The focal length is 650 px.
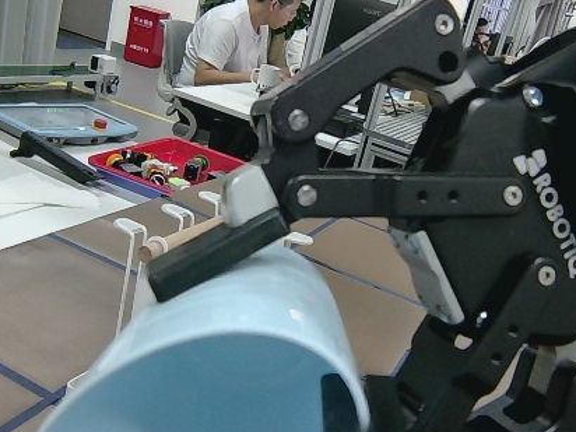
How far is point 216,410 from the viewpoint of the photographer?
199 mm

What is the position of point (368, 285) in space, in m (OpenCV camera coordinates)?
(0.117, 0.101, 0.945)

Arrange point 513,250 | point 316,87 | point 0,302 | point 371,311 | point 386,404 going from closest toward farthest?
point 386,404
point 316,87
point 513,250
point 0,302
point 371,311

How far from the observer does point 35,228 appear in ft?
3.409

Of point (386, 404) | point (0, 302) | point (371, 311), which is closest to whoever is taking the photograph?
point (386, 404)

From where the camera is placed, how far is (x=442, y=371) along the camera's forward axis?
18.8cm

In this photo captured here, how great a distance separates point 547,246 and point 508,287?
0.018 m

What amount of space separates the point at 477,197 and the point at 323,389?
0.215ft

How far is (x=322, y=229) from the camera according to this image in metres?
1.113

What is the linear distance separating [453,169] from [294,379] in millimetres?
83

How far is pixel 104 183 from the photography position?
4.117 feet

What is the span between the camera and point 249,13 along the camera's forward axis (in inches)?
106.35

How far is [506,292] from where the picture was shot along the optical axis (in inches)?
7.18

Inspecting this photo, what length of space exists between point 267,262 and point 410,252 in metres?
0.041

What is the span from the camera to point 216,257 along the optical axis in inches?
6.43

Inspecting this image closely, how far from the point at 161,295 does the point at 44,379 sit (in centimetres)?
49.7

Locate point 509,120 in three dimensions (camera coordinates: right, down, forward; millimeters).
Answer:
(63, -27, 179)

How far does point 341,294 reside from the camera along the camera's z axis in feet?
2.955

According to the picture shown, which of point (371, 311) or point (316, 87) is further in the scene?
point (371, 311)

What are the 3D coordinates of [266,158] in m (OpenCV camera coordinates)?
(-0.006, -0.015, 0.169)

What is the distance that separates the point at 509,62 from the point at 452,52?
4.3 cm

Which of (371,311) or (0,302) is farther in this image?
(371,311)

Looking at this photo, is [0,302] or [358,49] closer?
[358,49]
